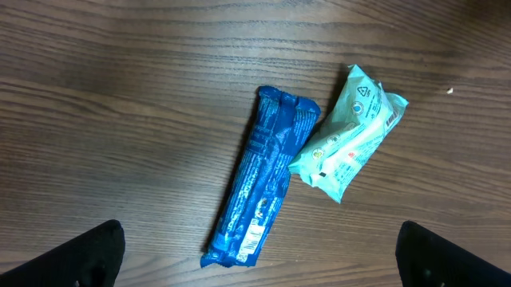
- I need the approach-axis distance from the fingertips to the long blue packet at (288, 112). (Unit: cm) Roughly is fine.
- 15 cm along the approach axis.
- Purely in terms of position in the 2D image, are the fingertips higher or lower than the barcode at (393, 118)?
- The fingertips are lower in the 2D image.
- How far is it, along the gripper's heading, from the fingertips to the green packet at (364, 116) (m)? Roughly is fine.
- Around 0.15 m to go.
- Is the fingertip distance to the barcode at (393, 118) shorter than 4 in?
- No
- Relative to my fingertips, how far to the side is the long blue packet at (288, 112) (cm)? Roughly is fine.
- Something like 3 cm right.
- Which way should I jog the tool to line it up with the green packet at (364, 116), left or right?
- Easy: right.
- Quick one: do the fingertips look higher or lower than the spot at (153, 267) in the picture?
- In the picture, the fingertips appear higher than the spot at (153, 267).
